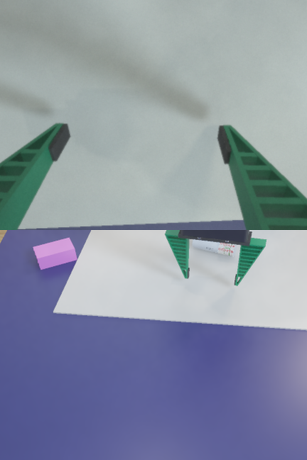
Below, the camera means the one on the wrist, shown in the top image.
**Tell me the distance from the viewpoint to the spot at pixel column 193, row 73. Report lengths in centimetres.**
8.9

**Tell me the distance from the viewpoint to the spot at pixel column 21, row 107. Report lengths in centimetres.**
10.5

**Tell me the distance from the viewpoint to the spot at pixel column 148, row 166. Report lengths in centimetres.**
12.1

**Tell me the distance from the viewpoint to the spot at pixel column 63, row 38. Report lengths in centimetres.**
8.4

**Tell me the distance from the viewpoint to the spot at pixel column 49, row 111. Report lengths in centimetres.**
10.5

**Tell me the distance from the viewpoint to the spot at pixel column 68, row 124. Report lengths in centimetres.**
10.8

